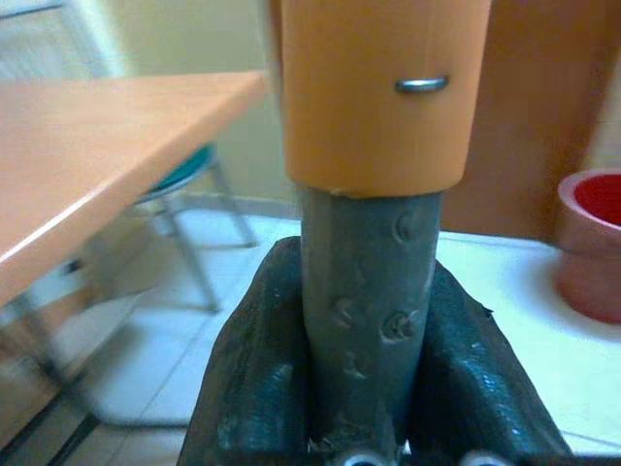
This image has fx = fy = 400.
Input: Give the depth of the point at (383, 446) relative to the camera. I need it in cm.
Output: About 6.4 centimeters from the camera.
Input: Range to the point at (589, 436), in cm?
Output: Looks like 79.0 centimeters.
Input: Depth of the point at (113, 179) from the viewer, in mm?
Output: 294 millimeters or so.
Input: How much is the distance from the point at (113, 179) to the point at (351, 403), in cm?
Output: Looks like 28.8 centimeters.
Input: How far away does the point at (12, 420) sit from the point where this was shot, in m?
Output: Depth: 0.829 meters.
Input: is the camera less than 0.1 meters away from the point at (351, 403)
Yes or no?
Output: Yes
